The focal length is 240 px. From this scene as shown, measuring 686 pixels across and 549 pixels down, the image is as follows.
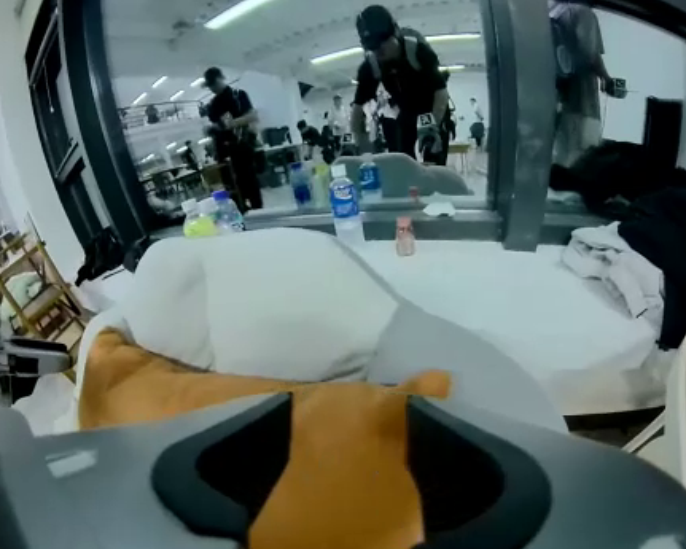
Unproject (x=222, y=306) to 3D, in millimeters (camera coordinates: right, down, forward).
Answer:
(-148, 38, 275)

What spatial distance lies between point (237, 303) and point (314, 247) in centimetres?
11.2

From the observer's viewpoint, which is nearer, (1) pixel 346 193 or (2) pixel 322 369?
(2) pixel 322 369

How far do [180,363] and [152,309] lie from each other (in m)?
0.096

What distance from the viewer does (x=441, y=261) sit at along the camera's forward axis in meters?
0.489

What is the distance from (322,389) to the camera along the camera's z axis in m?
0.178

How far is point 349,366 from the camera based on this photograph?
8.42 inches

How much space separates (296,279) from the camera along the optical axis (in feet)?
0.809

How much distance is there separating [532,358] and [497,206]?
41.8cm

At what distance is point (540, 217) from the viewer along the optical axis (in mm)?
412

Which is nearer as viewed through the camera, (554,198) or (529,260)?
(529,260)

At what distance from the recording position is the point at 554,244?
45.8 cm

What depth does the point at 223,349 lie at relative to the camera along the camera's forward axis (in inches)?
10.74

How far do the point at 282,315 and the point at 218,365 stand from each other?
0.423 feet

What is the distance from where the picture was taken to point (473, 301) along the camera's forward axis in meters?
0.376

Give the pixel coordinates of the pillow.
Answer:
[320,508]

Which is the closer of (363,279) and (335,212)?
(363,279)

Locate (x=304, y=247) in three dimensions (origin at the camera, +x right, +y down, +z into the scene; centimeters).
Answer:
(-4.0, -2.9, 25.2)
